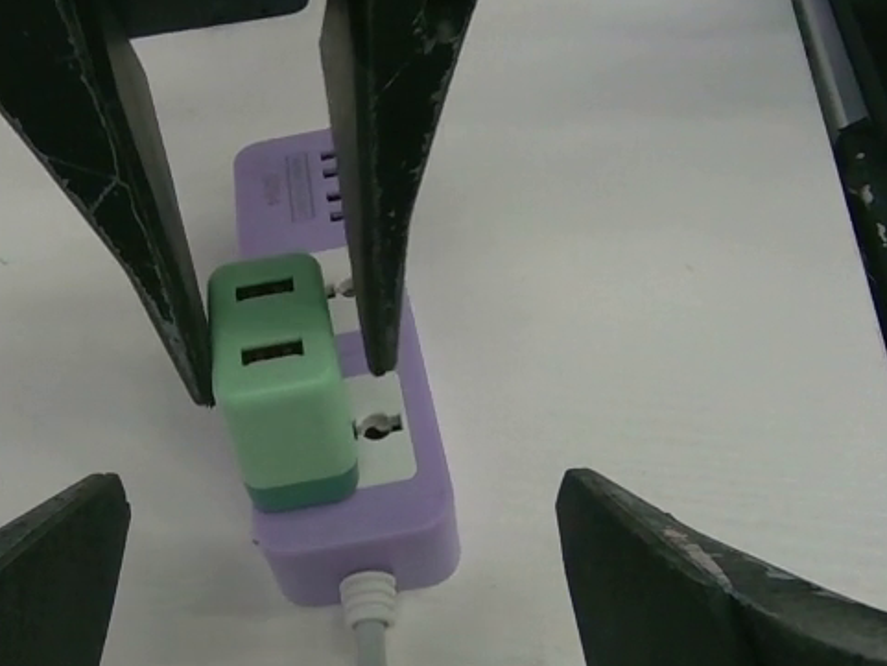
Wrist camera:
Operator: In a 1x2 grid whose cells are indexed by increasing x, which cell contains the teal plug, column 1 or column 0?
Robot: column 0
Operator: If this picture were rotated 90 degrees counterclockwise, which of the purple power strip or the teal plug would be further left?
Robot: the teal plug
